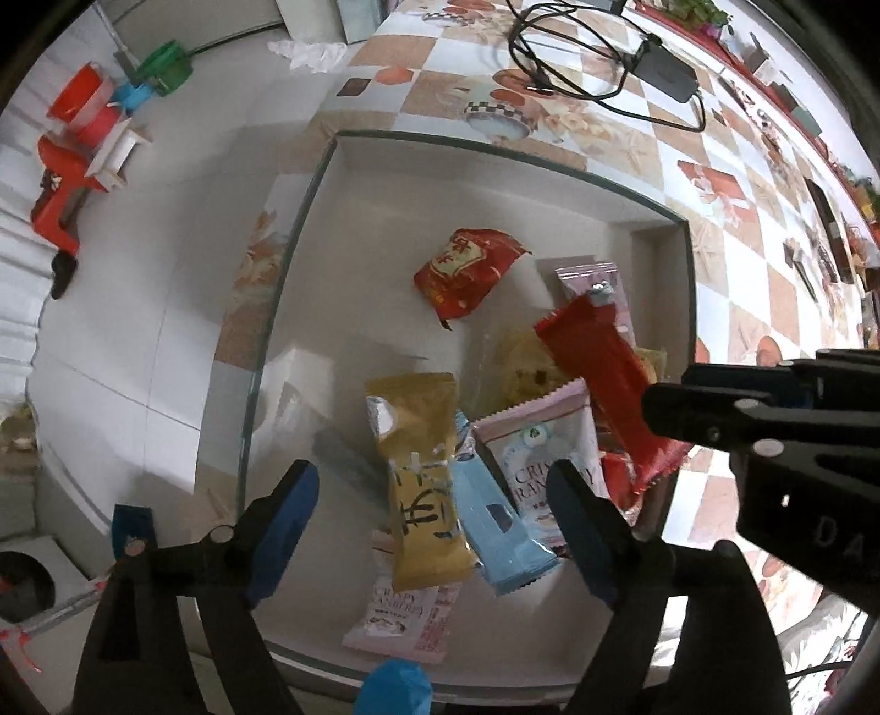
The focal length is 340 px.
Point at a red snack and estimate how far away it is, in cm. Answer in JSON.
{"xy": [456, 279], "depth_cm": 13.8}
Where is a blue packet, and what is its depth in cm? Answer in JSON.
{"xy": [515, 559], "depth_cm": 14.6}
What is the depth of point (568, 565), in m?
0.163
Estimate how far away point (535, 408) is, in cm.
14.4
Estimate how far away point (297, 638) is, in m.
0.159
